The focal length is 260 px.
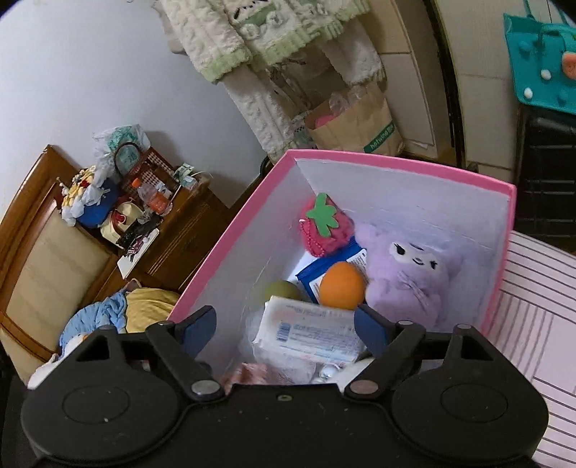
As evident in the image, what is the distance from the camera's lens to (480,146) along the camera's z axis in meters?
0.73

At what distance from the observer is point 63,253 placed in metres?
0.82

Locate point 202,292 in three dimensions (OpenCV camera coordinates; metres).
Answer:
(-0.071, 0.037, 0.226)

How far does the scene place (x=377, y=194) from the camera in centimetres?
22.9

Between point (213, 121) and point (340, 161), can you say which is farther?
point (213, 121)

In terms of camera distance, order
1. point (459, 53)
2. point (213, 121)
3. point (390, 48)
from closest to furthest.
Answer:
point (459, 53)
point (390, 48)
point (213, 121)

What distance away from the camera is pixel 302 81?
107.2 cm

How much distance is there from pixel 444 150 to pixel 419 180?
116.8 centimetres

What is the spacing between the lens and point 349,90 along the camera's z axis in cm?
85.3

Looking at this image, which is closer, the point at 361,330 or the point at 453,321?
the point at 361,330

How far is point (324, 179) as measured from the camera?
10.23 inches

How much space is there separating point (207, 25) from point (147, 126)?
70.7cm

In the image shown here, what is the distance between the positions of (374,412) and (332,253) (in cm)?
23.1

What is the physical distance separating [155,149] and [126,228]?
1.366ft

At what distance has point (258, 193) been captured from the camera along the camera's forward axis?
0.796 ft

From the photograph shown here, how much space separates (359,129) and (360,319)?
2.872 feet

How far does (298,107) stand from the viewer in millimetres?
1193

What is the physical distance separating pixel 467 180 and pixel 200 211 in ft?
2.98

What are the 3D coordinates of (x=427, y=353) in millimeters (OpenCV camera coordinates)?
(48, 35, 76)

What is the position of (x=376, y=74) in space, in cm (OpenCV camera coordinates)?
(35.2, -66.7, 81.5)

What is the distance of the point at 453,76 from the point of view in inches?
23.58

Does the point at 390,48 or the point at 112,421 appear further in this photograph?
the point at 390,48

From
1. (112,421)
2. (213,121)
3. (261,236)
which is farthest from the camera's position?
(213,121)
